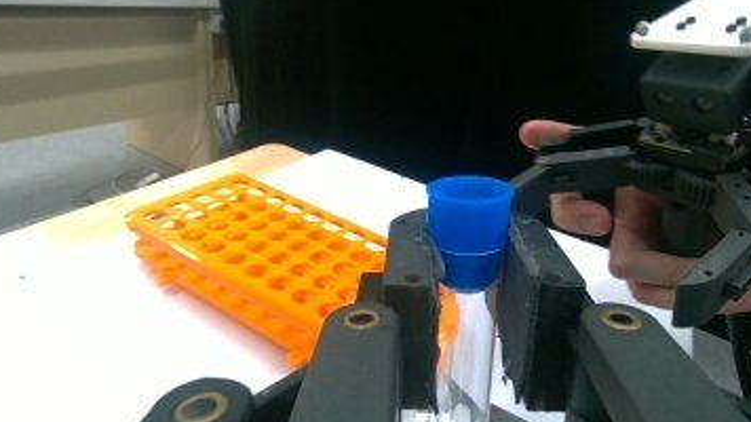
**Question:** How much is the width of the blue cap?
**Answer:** about 17 millimetres

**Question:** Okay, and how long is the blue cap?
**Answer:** about 27 millimetres

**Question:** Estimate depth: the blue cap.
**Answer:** about 95 millimetres

